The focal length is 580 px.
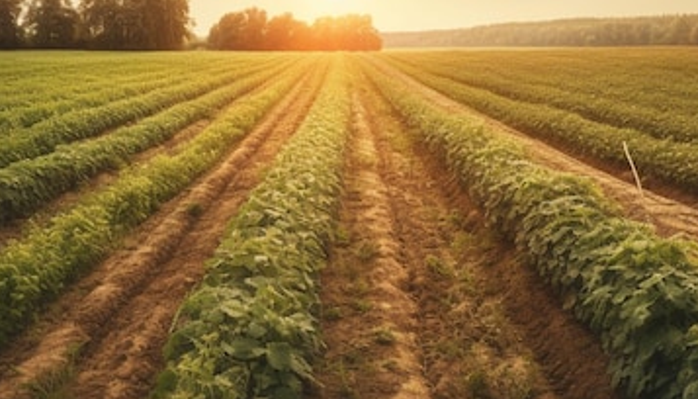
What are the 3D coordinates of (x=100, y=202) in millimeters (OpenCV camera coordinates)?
(-5353, 45, 12398)

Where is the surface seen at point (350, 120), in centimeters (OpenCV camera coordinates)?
(9, -397, 2840)

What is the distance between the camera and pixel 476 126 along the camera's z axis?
1924cm

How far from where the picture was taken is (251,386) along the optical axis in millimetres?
5831

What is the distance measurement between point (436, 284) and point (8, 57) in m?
68.5

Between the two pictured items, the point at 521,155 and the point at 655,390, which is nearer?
the point at 655,390

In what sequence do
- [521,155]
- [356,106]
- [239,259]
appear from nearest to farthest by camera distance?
[239,259] < [521,155] < [356,106]

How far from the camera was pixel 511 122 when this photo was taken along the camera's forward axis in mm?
27841

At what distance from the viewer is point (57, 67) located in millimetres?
49064

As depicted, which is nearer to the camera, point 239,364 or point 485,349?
point 239,364

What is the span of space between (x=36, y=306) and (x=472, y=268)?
7315 mm

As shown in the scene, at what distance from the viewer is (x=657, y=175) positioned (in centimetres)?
1692

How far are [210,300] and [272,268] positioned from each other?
1.29 m

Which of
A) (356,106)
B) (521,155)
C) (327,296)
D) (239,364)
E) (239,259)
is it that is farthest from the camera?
(356,106)

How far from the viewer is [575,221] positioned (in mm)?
9162

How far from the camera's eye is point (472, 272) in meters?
10.7

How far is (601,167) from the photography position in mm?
19736

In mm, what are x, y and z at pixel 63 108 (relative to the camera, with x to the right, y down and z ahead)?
(-12949, -4148, 25775)

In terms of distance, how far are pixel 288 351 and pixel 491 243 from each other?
262 inches

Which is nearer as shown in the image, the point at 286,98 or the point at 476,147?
the point at 476,147

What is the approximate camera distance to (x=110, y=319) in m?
8.73

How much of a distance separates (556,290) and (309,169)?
21.5 feet

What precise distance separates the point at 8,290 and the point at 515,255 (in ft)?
27.4
